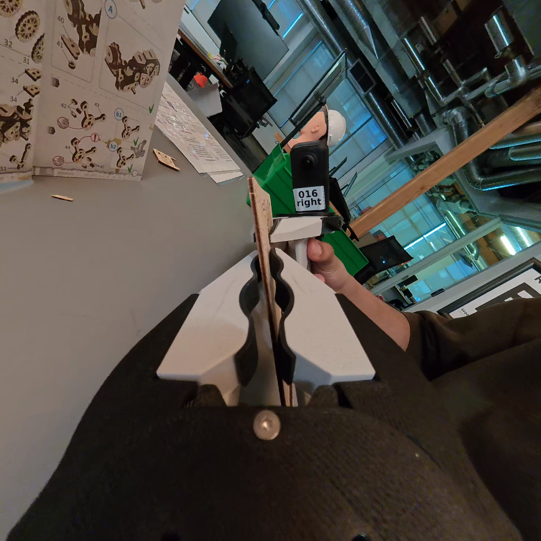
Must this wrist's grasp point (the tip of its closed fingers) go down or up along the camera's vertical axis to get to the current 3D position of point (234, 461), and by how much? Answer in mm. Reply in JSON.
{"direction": "down", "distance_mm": 52}

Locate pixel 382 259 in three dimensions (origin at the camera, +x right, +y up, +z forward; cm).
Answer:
(112.3, 11.2, 227.6)

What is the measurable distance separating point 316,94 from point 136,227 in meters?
1.197

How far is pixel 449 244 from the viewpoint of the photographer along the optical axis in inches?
134.67

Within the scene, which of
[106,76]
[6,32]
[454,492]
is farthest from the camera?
[106,76]

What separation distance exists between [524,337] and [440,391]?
12.6 cm

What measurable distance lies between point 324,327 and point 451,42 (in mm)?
4839

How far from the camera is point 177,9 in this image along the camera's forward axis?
0.159 m

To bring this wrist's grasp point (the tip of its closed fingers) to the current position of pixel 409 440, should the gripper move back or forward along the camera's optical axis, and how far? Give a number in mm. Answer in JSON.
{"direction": "back", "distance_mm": 102}

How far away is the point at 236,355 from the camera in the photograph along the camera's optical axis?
0.069 meters

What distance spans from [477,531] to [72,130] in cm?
23.0

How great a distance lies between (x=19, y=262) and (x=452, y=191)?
6.345 meters

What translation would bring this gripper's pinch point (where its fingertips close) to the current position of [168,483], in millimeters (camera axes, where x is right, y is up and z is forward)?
(-19, -54, -111)

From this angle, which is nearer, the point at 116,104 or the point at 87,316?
the point at 87,316

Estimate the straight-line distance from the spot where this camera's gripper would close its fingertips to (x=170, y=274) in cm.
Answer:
8.2

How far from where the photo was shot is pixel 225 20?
4.677 metres

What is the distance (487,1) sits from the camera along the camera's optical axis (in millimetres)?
2373

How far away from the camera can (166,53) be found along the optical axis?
0.170 m

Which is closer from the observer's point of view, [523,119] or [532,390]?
[532,390]

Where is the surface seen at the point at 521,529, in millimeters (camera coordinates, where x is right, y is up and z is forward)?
(183, -190, 166)

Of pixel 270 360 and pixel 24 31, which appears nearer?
pixel 24 31

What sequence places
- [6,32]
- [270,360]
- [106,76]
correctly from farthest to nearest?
[270,360], [106,76], [6,32]

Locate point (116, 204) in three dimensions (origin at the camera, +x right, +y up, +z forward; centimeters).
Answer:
(-11.8, 5.0, 17.4)

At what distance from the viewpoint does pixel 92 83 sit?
0.138 metres

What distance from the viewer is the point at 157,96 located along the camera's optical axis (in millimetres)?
183

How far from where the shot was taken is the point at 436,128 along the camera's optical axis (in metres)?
4.113

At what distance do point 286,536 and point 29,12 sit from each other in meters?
0.194
